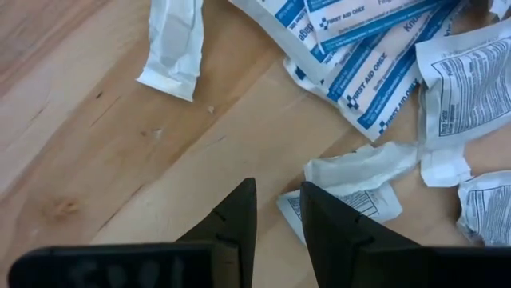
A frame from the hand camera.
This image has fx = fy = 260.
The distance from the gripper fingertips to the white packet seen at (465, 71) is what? 9.1 cm
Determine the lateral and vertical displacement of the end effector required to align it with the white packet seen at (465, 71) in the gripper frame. right: 7.6 cm; up: 4.8 cm
